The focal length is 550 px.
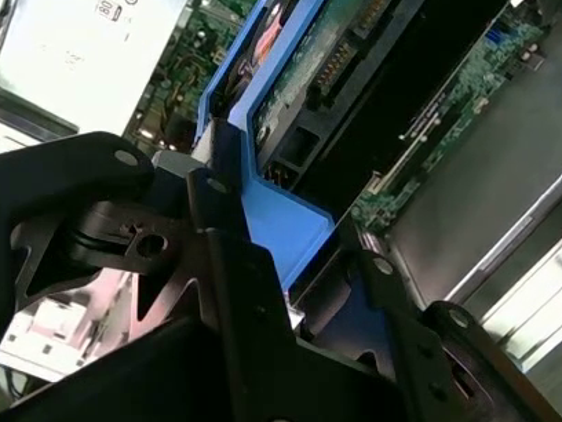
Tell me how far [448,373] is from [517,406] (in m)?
0.020

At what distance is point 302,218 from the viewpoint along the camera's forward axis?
0.132m

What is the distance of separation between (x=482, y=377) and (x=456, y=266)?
283mm

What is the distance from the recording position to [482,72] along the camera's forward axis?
449mm

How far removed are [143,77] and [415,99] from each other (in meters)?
0.194

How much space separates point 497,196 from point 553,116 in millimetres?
66

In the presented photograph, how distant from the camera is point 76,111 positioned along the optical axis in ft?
0.963

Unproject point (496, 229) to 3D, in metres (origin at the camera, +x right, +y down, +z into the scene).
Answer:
(0.137, 0.012, 0.362)

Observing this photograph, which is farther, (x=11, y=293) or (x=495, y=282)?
(x=495, y=282)

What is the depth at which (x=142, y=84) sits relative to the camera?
29.0 cm

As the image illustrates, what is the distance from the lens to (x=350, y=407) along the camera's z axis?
0.084m

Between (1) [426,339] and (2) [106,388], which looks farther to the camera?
(1) [426,339]

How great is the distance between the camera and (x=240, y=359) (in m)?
0.073

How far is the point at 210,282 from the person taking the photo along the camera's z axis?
86mm

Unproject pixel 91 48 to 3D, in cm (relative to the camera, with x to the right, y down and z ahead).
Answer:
(-9.9, -8.5, 27.7)

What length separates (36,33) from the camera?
27.1 cm

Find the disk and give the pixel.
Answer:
(396,24)

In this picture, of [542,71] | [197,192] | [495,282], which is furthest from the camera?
[542,71]
